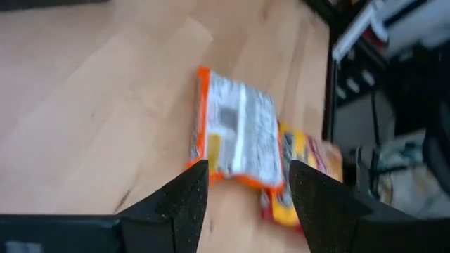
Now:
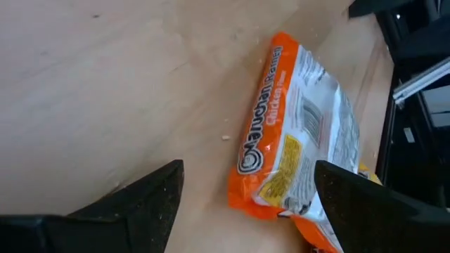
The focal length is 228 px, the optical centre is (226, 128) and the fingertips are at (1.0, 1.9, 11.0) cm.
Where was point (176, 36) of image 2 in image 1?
[134, 102]
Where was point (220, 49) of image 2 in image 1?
[162, 97]
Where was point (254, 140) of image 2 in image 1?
[194, 142]
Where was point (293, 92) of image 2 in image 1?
[211, 106]
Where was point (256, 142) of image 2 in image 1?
[196, 143]
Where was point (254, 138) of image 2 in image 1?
[194, 141]
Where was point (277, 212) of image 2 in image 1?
[221, 177]
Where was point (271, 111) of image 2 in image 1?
[199, 123]
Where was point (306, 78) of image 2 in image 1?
[220, 92]
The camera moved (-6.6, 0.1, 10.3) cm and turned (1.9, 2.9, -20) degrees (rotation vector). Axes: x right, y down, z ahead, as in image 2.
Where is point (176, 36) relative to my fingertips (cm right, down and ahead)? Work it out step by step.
Same point in image 1: (134, 102)
Lens distortion: small
Corrected for the turn = (134, 102) rotated by (-1.9, -2.9, 20) degrees = (135, 77)
Parallax in x = 135 - 176 = -41 px
Pixels from centre = 135 - 226 = -91 px
Depth = (focal length × move right - pixels from centre × move ahead) / parallax = (228 × (-6.6) - (-91) × 10.3) / (-41) = (-1504.8 - (-937.3)) / (-41) = -567.5 / (-41) = 13.8 cm
Right of the camera = (x - centre x) × depth / focal length = (176 - 226) × 13.8 / 228 = -3.0 cm
Down from the camera = (y - centre y) × depth / focal length = (36 - 128) × 13.8 / 228 = -5.6 cm
Offset = (right, down, depth) - fingertips = (-3.0, -5.6, 13.8) - (1.0, 1.9, 11.0) = (-4.0, -7.5, 2.8) cm
If I closed now, would that point be between the fingertips? no
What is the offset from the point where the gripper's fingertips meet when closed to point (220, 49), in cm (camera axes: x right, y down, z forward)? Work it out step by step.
Same point in image 1: (162, 97)
Lens distortion: small
Corrected for the turn = (162, 97) rotated by (-1.9, -2.9, 20) degrees = (163, 82)
Parallax in x = 163 - 220 = -57 px
Pixels from centre = 163 - 226 = -63 px
Depth = (focal length × move right - pixels from centre × move ahead) / parallax = (228 × (-6.6) - (-63) × 10.3) / (-57) = (-1504.8 - (-648.9)) / (-57) = -855.9 / (-57) = 15.0 cm
Right of the camera = (x - centre x) × depth / focal length = (220 - 226) × 15.0 / 228 = -0.4 cm
Down from the camera = (y - centre y) × depth / focal length = (49 - 128) × 15.0 / 228 = -5.2 cm
Offset = (right, down, depth) - fingertips = (-0.4, -5.2, 15.0) - (1.0, 1.9, 11.0) = (-1.4, -7.1, 4.0) cm
If I closed now, would that point be between the fingertips? no
